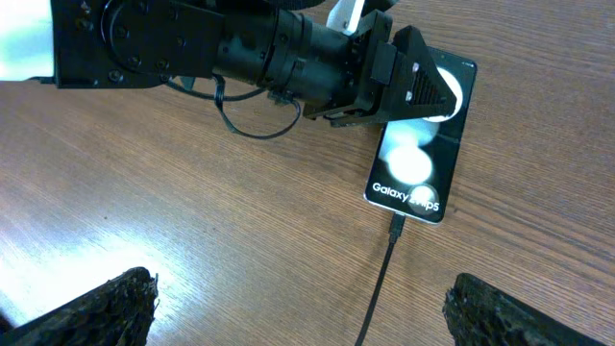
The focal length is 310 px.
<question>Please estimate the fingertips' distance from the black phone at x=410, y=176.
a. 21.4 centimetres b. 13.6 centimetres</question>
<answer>a.</answer>
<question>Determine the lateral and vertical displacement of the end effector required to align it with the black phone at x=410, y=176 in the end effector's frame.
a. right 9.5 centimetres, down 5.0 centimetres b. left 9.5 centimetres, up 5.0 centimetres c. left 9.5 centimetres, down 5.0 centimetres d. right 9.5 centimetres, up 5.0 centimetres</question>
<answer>a.</answer>
